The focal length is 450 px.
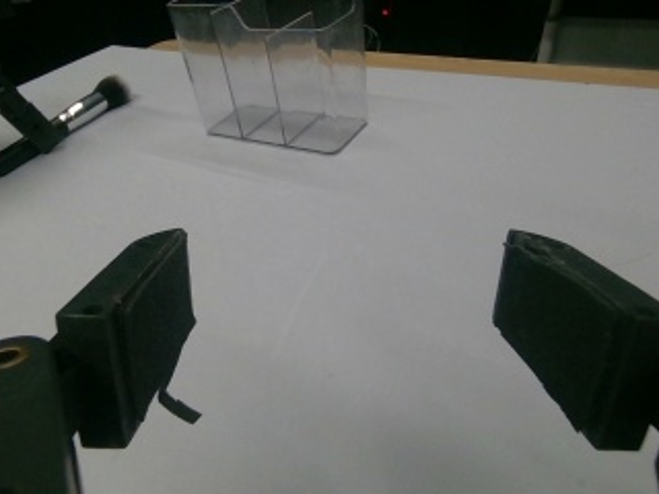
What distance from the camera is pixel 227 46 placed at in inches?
11.91

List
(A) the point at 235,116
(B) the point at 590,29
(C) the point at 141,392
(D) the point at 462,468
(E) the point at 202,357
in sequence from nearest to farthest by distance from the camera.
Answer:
(C) the point at 141,392, (D) the point at 462,468, (E) the point at 202,357, (A) the point at 235,116, (B) the point at 590,29

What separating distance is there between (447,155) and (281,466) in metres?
0.23

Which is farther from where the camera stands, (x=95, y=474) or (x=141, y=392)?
(x=95, y=474)

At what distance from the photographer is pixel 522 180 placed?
277 millimetres

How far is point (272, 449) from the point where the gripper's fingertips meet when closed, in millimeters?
91

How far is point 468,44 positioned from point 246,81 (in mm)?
1475

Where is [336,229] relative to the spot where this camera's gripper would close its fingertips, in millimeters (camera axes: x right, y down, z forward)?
(0, -17, 147)

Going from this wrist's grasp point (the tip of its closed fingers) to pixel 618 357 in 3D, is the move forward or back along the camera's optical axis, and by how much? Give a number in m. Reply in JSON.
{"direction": "back", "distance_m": 0.041}

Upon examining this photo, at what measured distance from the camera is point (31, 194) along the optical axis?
327mm

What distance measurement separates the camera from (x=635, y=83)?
0.39 metres

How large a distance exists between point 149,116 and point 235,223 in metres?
0.21

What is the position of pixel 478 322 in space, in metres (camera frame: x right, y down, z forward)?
(0.066, 0.033, 0.201)

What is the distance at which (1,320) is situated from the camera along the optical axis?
22.9 cm

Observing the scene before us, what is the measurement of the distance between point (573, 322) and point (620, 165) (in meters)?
0.25

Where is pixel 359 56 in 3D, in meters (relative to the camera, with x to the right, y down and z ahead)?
(0.020, -0.132, 0.311)

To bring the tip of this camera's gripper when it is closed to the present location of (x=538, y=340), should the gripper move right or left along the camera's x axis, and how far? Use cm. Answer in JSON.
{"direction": "right", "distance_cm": 3.7}

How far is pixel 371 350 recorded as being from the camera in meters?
0.20

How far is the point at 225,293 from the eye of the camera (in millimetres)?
230

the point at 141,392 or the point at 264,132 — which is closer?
the point at 141,392

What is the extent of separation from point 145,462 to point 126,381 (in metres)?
0.12

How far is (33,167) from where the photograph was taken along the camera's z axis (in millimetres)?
359

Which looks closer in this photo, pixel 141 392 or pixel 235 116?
pixel 141 392

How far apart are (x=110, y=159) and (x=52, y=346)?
33.6 cm

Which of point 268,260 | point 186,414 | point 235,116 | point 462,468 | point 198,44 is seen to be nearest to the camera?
point 462,468

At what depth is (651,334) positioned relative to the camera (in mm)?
69

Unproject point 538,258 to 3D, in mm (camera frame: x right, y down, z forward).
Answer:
(40, 2, 88)
